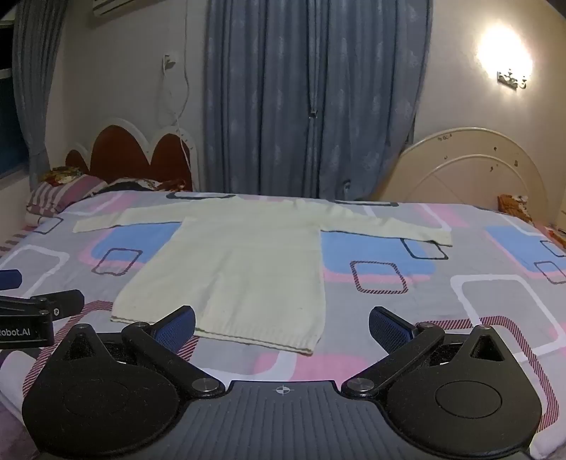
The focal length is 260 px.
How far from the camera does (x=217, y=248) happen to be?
58.1 cm

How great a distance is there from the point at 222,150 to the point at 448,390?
178.3 centimetres

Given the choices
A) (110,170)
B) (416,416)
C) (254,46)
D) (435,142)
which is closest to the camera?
(416,416)

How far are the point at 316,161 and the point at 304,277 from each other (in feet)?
4.262

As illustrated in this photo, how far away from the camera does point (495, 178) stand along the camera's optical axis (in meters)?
1.499

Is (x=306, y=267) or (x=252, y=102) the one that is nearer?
(x=306, y=267)

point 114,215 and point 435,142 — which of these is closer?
point 114,215

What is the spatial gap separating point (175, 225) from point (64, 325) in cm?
42.0

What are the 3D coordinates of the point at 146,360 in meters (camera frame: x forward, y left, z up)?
(0.067, 0.042, -0.035)

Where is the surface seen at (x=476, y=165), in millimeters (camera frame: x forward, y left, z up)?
(1492, -1428, 594)

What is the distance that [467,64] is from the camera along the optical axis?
45.89 inches

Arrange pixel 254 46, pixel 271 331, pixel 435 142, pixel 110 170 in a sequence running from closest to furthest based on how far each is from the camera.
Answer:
pixel 271 331
pixel 254 46
pixel 435 142
pixel 110 170

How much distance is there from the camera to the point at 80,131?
1.630 meters

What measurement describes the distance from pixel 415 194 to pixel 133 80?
228.9 centimetres

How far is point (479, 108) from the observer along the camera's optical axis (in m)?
1.302

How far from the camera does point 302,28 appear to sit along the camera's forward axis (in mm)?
1230

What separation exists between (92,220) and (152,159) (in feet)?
4.026

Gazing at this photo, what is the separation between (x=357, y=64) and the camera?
4.220ft

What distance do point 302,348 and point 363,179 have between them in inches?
56.67

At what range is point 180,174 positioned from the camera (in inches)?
68.98

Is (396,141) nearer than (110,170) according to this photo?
Yes

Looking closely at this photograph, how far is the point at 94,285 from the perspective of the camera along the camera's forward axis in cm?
44.0

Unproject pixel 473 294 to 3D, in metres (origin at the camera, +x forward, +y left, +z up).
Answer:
(0.432, -0.391, -0.100)
